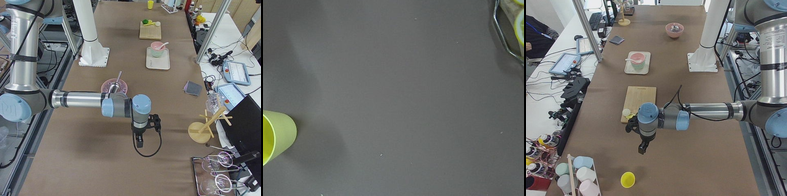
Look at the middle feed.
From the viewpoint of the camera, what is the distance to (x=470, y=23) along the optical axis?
0.350 m

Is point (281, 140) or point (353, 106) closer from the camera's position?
point (281, 140)

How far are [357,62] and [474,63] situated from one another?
171mm

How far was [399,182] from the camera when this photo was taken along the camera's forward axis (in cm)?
34.7

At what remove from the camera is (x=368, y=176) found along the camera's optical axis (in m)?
0.348

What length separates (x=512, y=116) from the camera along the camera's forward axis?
34.5 centimetres

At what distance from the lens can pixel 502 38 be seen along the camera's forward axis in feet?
1.127

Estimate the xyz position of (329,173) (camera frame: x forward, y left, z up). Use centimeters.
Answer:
(35.0, 9.5, -11.3)

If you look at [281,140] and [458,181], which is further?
[458,181]

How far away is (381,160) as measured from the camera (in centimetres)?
34.8

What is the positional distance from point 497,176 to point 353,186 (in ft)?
0.682

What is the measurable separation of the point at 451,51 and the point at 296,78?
0.235 m

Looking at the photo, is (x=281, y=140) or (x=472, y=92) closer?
(x=281, y=140)

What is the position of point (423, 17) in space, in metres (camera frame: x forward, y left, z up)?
(0.352, -0.044, 0.118)

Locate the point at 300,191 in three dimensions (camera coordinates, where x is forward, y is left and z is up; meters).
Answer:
(0.351, 0.140, -0.141)

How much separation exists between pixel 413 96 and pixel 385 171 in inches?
4.65

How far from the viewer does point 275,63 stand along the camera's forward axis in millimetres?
357

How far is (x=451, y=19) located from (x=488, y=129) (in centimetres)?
16.7

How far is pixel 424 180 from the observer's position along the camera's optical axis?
34.6 cm

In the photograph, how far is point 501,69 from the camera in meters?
0.347

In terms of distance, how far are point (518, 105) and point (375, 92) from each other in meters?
0.205
